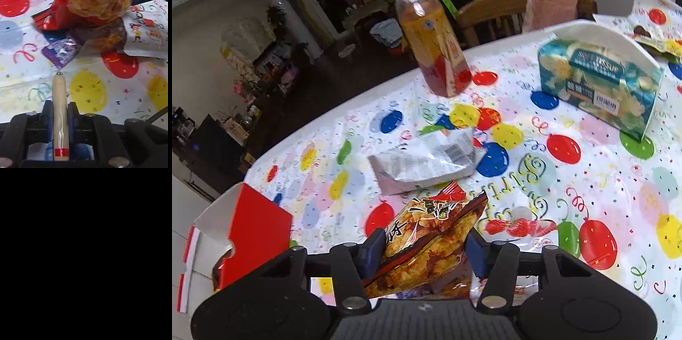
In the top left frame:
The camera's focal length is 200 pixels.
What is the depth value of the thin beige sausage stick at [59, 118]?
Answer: Around 12.9 cm
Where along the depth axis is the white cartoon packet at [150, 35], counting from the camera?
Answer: Around 19.8 cm
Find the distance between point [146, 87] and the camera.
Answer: Around 20.1 cm
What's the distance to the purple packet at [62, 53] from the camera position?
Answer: Around 19.6 cm
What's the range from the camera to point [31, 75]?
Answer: Around 18.0 cm
